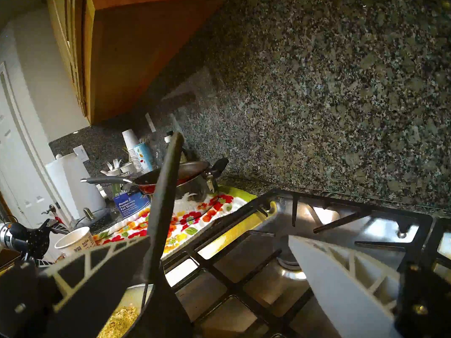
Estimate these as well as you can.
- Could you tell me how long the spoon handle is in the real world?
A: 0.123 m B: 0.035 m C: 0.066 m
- A
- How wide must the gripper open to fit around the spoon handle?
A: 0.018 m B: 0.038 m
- A
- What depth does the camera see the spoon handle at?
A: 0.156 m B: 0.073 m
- A
